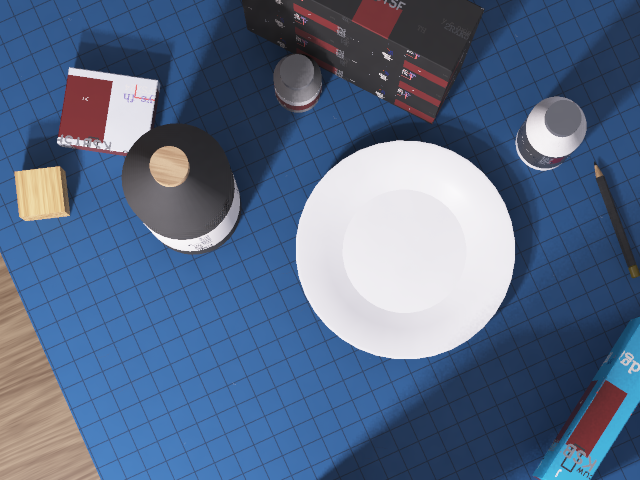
Confirm or deny: the plate at (x=405, y=249) is wider than 0.1 m. Return a boolean.
Answer:
true
how far apart the block at (x=42, y=193) and the box at (x=106, y=111)
Round it. Reply in plain English.
Answer:
I'd say 0.1 m.
Could a parallel gripper set to 0.14 m close around the box at (x=106, y=111)? Return a boolean.
Answer:
true
